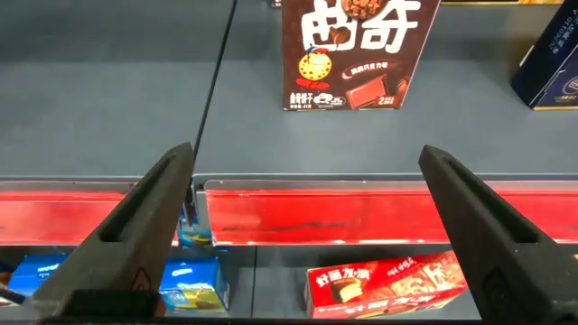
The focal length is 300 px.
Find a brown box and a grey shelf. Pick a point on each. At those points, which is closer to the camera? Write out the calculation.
Brown box: at (356, 50), depth ≈ 18.9 cm
Grey shelf: at (107, 90), depth ≈ 24.7 cm
Depths: 18.9 < 24.7
Closer to the camera: brown box
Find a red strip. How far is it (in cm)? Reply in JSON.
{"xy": [315, 217], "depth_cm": 19.1}
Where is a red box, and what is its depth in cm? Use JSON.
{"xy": [388, 284], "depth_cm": 44.4}
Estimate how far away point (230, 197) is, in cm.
18.5
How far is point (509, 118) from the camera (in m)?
0.220
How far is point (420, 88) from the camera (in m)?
0.243
